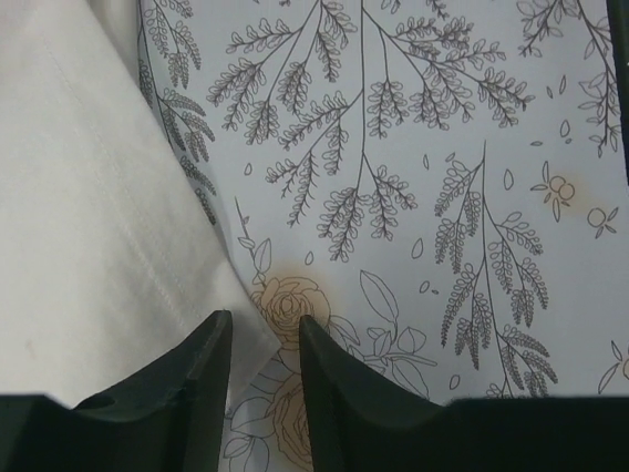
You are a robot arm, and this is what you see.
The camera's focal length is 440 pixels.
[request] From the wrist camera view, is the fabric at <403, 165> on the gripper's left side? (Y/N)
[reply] N
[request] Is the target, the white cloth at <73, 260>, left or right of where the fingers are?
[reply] left
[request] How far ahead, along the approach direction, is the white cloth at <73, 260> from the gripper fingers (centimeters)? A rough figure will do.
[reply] about 1 cm
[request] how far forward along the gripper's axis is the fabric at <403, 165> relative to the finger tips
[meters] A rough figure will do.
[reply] about 0.04 m
